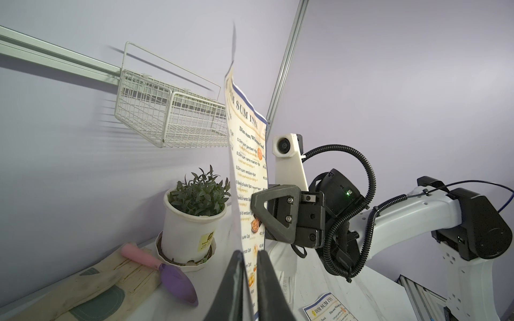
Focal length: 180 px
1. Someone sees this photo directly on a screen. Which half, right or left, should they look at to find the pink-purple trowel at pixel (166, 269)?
left
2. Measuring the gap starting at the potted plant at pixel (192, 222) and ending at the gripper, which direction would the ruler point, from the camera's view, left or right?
right
